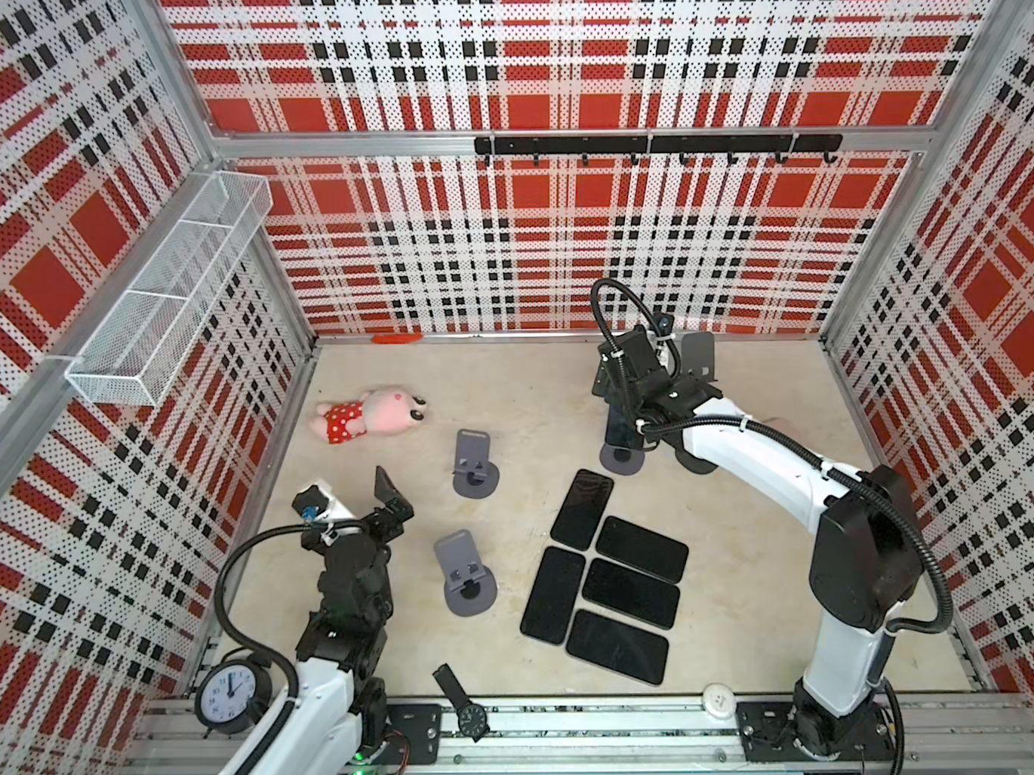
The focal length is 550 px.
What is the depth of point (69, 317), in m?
0.66
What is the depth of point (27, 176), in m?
0.61
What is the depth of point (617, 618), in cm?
84.5
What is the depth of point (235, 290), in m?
1.01
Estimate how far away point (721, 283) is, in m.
1.19
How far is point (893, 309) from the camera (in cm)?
106.5
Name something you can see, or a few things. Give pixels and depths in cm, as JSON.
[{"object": "black phone", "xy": [662, 556], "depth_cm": 91.3}, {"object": "black smartphone on stand", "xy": [637, 652], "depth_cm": 81.9}, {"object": "black phone", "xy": [557, 578], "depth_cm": 88.4}, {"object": "pink plush toy", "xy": [383, 410], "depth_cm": 101.6}, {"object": "grey stand", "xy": [470, 585], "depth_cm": 82.3}, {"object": "aluminium base rail", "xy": [641, 758], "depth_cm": 73.7}]
